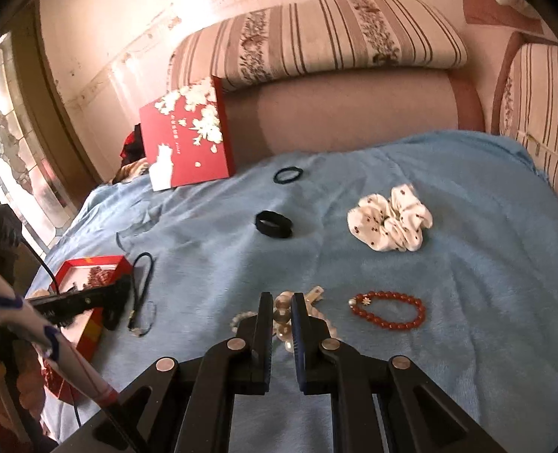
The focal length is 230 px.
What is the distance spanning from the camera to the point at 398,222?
0.219 meters

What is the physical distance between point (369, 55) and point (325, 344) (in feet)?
1.590

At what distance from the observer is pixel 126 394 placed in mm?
45

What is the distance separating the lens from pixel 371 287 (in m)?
0.207

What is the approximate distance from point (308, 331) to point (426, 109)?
0.527m

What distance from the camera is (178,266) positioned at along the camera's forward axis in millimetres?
296

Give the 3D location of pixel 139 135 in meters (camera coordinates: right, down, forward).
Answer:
(-0.540, -0.365, 0.726)

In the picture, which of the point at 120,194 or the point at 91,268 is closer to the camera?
the point at 91,268

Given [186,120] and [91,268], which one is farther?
[186,120]

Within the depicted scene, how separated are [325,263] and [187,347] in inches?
6.81

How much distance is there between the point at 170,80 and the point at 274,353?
0.642 meters

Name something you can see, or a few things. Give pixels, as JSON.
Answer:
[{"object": "pearl bracelet", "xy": [282, 331]}]

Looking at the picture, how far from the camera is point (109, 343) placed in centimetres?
21.7

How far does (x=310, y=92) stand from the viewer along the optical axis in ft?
1.445

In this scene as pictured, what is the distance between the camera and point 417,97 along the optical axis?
1.236 ft

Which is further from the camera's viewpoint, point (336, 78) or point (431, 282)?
point (336, 78)

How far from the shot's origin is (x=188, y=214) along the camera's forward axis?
0.381 meters

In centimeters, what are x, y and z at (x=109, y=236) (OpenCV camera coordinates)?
(-37.2, 1.6, 40.7)
